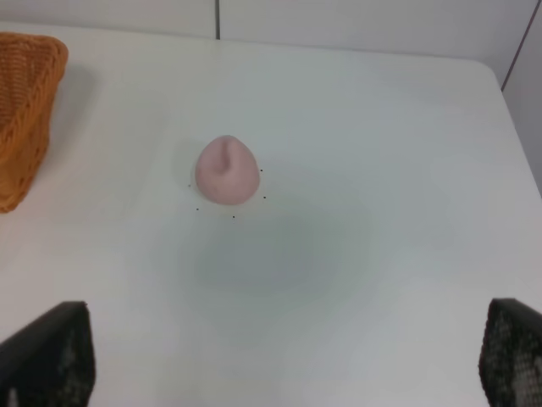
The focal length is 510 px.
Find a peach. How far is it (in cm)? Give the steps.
Pixel: (227, 170)
Edge pixels: (203, 149), (250, 196)
Apparent size = √((250 − 203)² + (196 − 149)²) = 66 px
Physical size ≈ 6.6 cm
Depth = focal length × physical size / apparent size = 510 × 6.6 / 66 = 51.0 cm
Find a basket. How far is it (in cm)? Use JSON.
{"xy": [25, 111], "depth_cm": 44.9}
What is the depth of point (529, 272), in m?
0.468
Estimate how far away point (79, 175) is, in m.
0.522
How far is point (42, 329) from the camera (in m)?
0.103
